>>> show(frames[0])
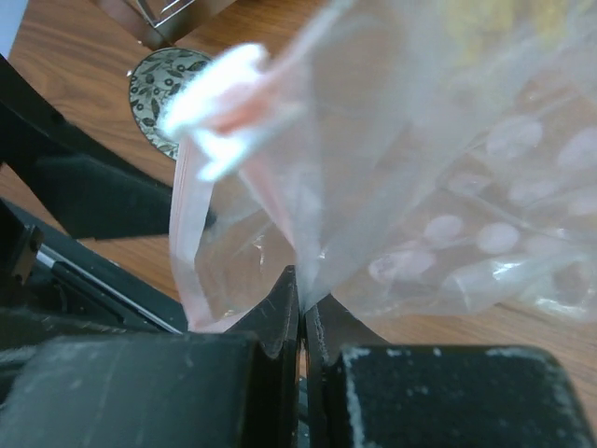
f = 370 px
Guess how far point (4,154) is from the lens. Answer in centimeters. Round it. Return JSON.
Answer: {"estimate_cm": 15}
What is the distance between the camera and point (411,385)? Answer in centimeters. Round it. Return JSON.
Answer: {"estimate_cm": 3}
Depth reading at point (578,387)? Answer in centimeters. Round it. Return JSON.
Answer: {"estimate_cm": 28}
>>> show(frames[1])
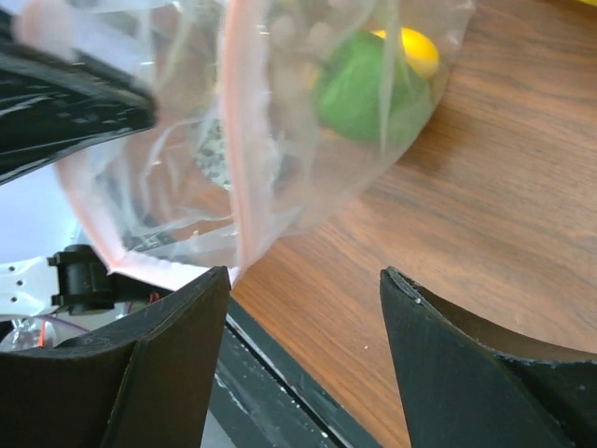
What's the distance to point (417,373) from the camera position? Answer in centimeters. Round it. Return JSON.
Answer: {"estimate_cm": 10}
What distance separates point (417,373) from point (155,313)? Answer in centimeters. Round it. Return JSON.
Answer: {"estimate_cm": 7}
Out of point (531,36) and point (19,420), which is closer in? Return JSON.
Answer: {"estimate": "point (19,420)"}
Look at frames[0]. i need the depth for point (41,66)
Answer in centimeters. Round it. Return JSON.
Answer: {"estimate_cm": 50}
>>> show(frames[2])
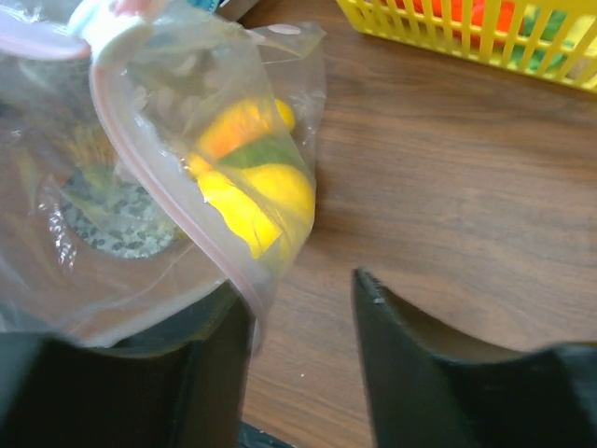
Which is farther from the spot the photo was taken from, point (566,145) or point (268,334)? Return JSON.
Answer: {"estimate": "point (268,334)"}
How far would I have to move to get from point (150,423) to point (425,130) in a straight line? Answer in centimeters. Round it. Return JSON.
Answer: {"estimate_cm": 34}
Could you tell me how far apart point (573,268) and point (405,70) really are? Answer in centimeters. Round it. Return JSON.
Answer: {"estimate_cm": 23}
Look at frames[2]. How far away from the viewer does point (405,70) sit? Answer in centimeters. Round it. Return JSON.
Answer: {"estimate_cm": 35}
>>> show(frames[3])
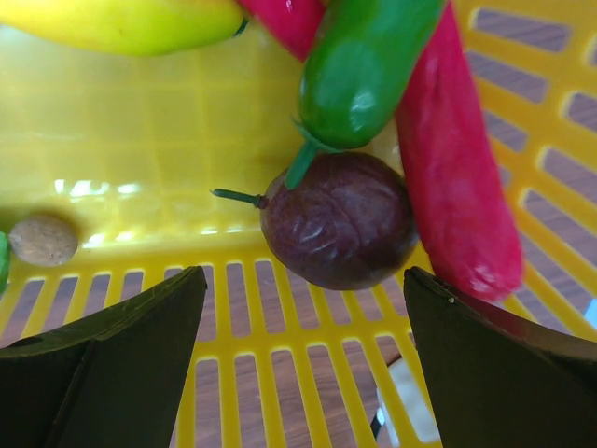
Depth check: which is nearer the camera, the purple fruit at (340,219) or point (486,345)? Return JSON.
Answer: {"estimate": "point (486,345)"}
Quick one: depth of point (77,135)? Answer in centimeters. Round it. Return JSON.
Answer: {"estimate_cm": 15}
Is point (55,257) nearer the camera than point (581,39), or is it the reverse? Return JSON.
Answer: {"estimate": "point (581,39)"}
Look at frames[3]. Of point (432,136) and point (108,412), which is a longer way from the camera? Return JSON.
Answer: {"estimate": "point (432,136)"}
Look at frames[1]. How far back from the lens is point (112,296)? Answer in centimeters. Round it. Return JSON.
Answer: {"estimate_cm": 48}
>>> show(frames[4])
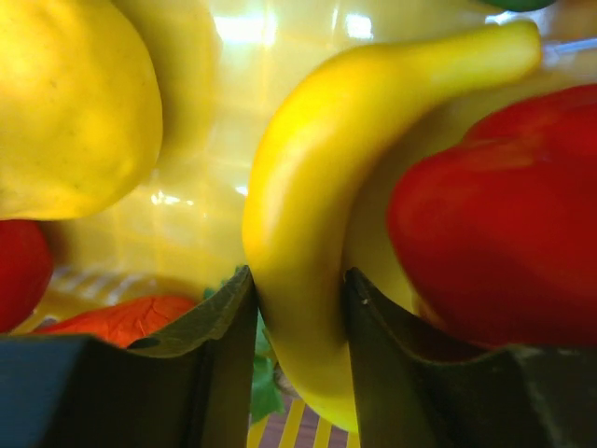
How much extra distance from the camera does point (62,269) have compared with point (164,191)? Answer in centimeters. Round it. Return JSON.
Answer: {"estimate_cm": 4}
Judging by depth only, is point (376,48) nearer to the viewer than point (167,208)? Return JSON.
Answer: {"estimate": true}
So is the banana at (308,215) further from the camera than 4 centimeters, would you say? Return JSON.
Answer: {"estimate": true}
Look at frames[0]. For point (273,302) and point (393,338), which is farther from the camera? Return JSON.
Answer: {"estimate": "point (393,338)"}
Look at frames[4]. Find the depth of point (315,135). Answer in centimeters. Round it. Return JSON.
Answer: {"estimate_cm": 9}
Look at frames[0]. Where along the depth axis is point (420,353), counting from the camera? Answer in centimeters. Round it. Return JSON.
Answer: {"estimate_cm": 3}
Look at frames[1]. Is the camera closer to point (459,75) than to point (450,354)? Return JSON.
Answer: {"estimate": false}
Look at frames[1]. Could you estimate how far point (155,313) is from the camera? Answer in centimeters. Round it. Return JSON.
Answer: {"estimate_cm": 9}
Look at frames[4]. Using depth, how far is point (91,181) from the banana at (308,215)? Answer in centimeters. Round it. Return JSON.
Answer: {"estimate_cm": 7}
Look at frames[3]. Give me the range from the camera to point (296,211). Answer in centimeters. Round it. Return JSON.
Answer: {"estimate_cm": 14}
